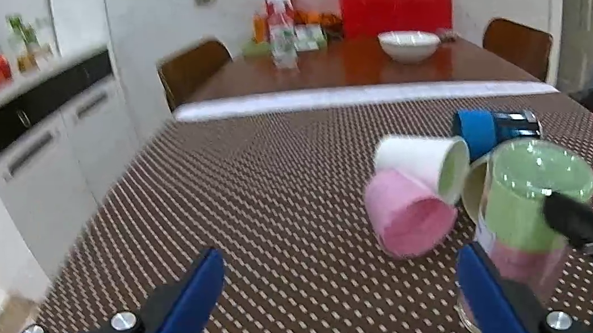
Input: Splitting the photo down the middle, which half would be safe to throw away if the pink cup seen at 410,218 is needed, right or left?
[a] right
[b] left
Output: b
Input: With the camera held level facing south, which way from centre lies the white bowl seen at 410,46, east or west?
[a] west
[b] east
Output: a
